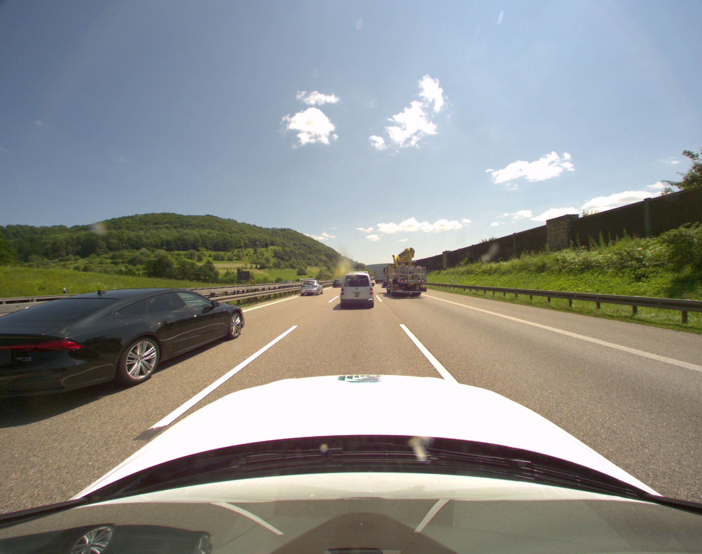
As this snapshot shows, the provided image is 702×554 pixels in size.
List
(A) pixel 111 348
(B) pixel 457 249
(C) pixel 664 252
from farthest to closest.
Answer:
1. (B) pixel 457 249
2. (C) pixel 664 252
3. (A) pixel 111 348

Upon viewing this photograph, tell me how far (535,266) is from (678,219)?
759 centimetres

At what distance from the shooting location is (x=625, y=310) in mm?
9007

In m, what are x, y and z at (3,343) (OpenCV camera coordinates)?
(-3.83, 0.74, 2.85)

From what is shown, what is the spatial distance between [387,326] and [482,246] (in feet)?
101

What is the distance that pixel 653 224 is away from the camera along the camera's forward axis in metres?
14.7

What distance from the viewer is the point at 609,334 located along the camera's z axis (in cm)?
650

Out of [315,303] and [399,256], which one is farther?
[399,256]

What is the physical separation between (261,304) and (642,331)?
16317 millimetres

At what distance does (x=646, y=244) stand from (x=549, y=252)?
724cm

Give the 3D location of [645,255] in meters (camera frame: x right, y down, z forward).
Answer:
(13.70, -0.93, 12.42)

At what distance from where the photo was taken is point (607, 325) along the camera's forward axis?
25.1 ft

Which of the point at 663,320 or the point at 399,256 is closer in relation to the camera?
the point at 663,320

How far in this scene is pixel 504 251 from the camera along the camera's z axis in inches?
1155

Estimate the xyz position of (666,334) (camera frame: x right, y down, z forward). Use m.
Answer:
(7.51, 1.41, 6.35)

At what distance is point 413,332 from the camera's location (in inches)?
282

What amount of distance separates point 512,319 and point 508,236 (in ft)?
76.0

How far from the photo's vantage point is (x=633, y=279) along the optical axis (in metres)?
12.1

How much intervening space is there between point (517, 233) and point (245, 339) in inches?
1116

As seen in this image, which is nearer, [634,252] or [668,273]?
[668,273]

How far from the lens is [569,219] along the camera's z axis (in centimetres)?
2024

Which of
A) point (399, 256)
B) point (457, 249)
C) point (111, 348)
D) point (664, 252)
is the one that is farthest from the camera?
point (457, 249)

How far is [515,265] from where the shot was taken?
23.7m
